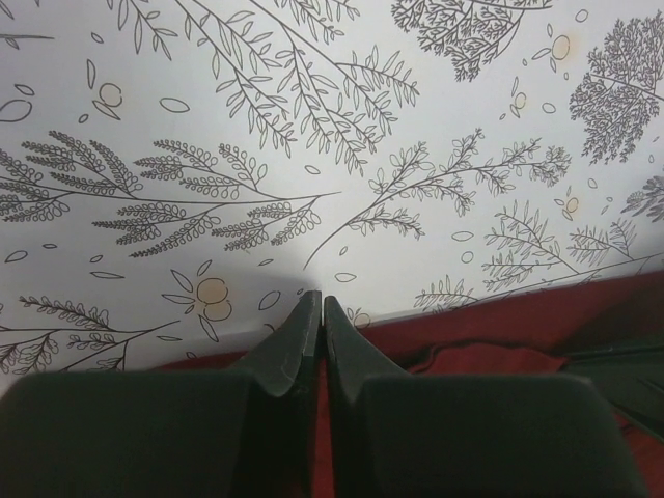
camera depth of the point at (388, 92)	0.139 meters.
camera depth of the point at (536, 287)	0.204 meters.
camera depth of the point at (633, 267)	0.229 meters.
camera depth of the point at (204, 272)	0.138 meters.
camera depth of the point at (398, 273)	0.168 meters.
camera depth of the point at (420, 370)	0.178 meters.
